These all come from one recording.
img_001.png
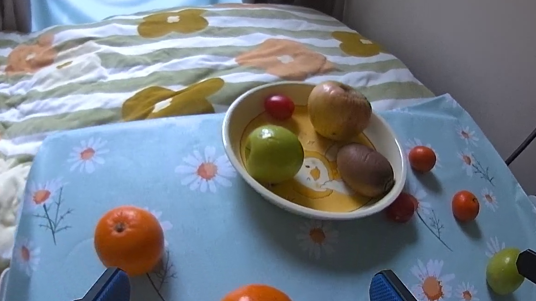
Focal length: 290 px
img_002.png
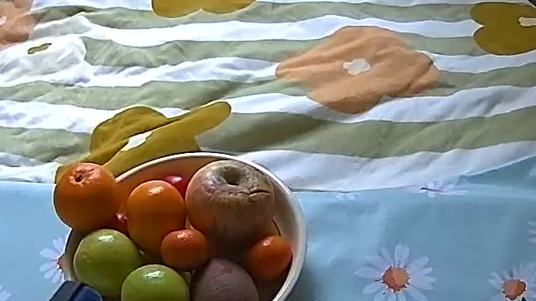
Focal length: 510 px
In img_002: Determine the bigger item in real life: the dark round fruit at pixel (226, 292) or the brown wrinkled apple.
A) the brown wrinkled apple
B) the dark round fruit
A)
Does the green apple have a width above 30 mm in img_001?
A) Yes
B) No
A)
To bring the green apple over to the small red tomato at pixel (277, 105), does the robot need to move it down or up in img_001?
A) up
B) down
A)
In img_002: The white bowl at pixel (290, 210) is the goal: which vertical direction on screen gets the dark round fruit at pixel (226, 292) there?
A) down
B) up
B)
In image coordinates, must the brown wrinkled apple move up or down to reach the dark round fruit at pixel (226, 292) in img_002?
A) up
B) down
B)
